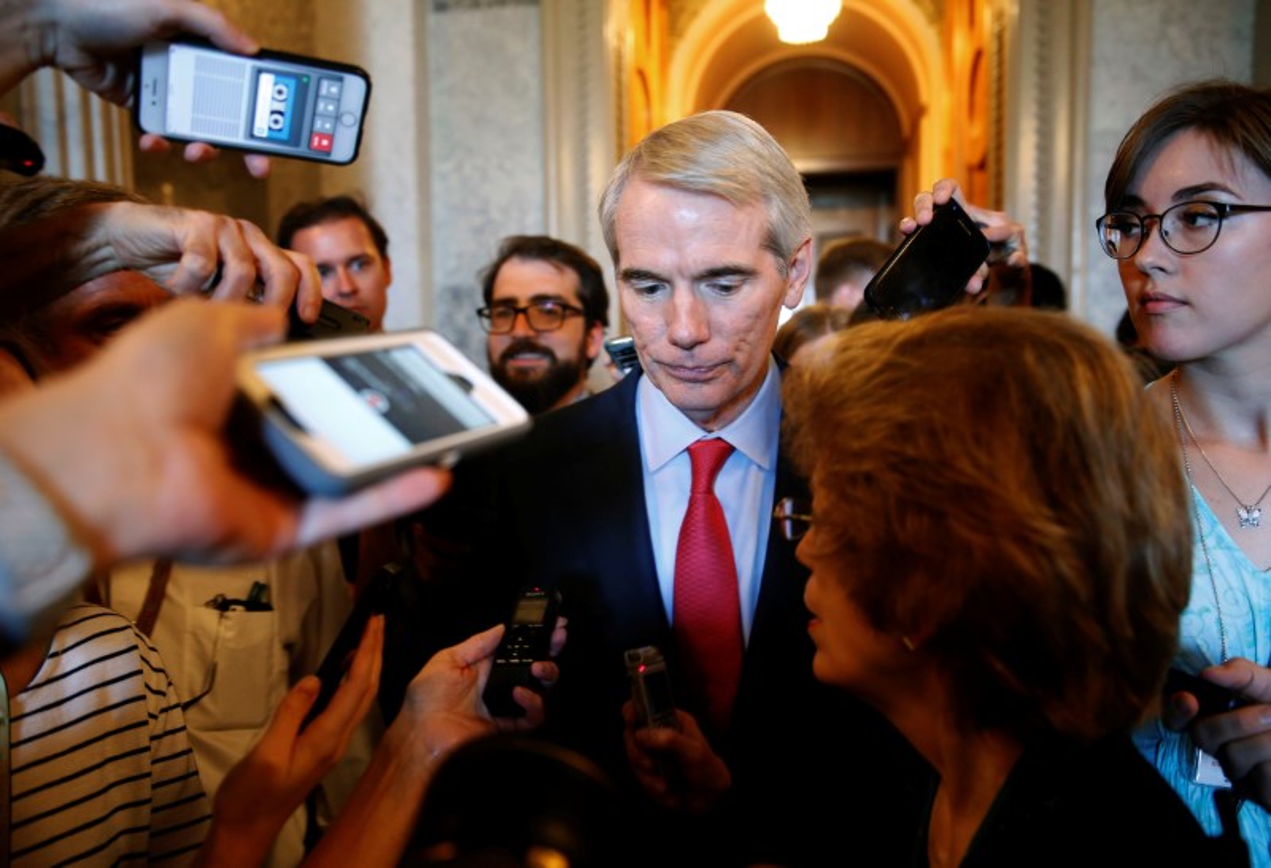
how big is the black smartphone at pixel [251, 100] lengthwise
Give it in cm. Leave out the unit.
15.3
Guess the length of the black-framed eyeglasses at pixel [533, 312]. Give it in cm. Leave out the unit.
14.0
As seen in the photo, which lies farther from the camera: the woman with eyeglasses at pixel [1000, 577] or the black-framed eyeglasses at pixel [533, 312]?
black-framed eyeglasses
